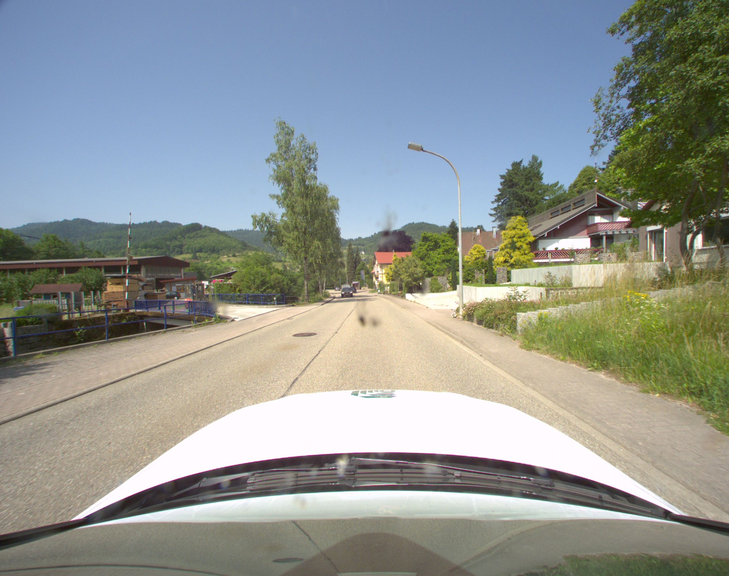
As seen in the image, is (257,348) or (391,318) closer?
(257,348)

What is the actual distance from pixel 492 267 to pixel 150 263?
2999 inches

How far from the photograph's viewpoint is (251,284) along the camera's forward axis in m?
36.0

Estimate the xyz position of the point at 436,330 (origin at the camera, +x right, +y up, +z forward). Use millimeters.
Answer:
(2331, -1539, 9535)

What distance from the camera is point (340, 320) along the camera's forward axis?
503 inches

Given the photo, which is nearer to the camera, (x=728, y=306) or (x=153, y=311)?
(x=728, y=306)

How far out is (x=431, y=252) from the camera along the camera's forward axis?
1539 inches

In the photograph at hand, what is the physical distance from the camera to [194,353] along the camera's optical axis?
711 centimetres

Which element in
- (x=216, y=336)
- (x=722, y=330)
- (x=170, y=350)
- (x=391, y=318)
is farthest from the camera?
(x=391, y=318)

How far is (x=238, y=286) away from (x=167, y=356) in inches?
1276

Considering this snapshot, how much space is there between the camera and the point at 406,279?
29.3 metres

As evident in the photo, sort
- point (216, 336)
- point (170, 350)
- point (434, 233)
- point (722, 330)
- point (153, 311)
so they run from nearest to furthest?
point (722, 330), point (170, 350), point (216, 336), point (153, 311), point (434, 233)

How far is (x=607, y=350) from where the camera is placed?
4550 millimetres

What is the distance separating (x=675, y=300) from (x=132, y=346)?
1348cm

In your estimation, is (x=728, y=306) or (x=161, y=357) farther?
(x=161, y=357)

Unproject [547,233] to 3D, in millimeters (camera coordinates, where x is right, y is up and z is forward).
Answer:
(19394, 5763, 29787)

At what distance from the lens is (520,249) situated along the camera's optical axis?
29.0 metres

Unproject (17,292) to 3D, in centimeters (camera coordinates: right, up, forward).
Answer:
(-5182, -91, 4015)

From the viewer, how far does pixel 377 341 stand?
7725mm

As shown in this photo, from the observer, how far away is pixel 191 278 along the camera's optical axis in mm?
47574

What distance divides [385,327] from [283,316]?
27.5 feet

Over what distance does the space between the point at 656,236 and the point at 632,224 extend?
26.1ft

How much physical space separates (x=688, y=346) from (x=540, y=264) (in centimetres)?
2485
